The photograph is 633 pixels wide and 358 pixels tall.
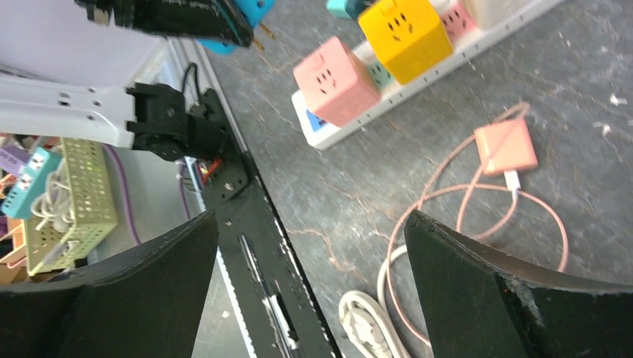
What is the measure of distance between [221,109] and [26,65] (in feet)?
1.315

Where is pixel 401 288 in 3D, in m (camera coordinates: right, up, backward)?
(0.091, -0.114, -0.341)

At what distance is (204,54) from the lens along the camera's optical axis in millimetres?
581

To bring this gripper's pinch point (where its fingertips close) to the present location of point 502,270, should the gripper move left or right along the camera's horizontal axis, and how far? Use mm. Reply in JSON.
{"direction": "right", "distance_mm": 48}

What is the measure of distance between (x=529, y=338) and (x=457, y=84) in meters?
0.320

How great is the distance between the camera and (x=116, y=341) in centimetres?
7.2

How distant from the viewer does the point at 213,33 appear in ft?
0.732

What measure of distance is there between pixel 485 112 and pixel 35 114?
1.512ft

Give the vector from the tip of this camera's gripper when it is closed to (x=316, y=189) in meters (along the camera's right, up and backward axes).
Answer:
(0.003, 0.005, -0.265)

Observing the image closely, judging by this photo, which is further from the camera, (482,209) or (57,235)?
(57,235)

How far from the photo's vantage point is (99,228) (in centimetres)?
64.1

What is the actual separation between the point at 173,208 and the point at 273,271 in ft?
0.821

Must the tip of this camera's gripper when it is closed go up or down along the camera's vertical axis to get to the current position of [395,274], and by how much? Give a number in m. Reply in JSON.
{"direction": "down", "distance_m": 0.084}

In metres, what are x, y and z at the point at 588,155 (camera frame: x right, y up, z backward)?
(0.231, 0.021, -0.270)

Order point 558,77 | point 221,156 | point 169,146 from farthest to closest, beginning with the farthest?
1. point 221,156
2. point 169,146
3. point 558,77

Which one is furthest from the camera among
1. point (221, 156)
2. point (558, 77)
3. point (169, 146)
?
point (221, 156)

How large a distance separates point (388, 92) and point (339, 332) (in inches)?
10.88

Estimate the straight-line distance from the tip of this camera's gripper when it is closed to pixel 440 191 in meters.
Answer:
0.223

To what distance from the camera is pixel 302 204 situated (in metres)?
0.422

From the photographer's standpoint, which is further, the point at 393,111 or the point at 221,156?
the point at 221,156

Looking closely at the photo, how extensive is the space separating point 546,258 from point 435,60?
204 millimetres

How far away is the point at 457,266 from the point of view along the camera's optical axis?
0.311ft

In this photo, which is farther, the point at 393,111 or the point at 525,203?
the point at 393,111

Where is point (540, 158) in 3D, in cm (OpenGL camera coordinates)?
(20.3, 2.0, -28.8)

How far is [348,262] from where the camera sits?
37.7 centimetres

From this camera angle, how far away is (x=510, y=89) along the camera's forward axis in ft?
1.011

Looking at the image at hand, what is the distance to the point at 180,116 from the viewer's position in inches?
16.53
